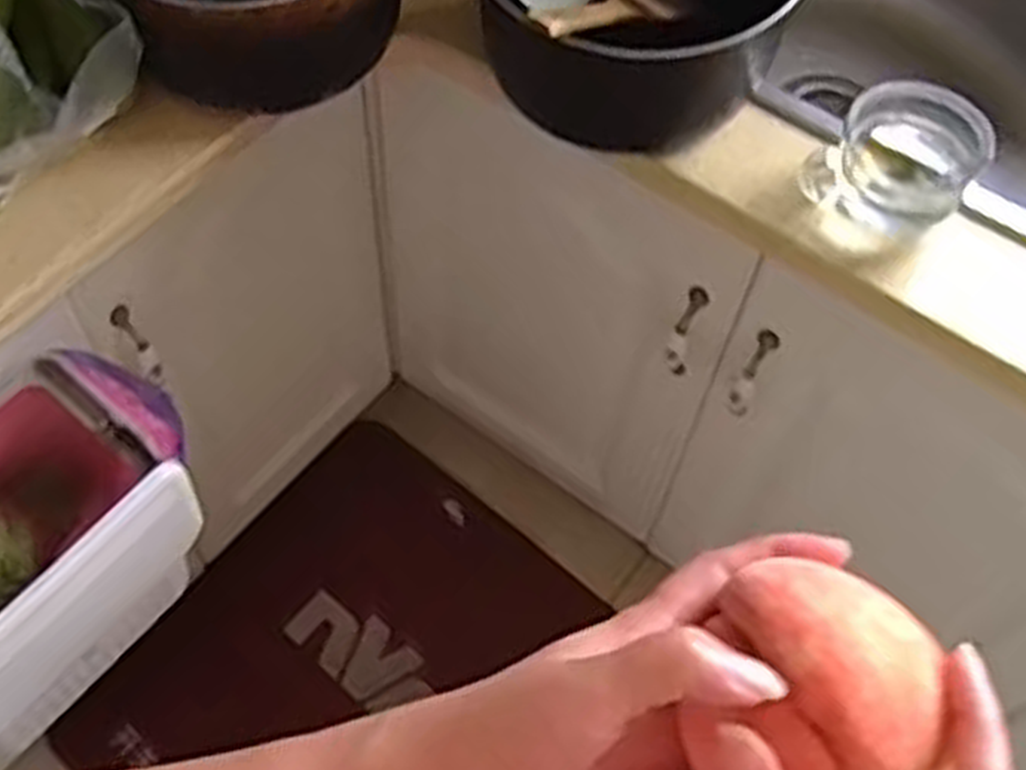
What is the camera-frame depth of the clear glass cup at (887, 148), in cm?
75.6
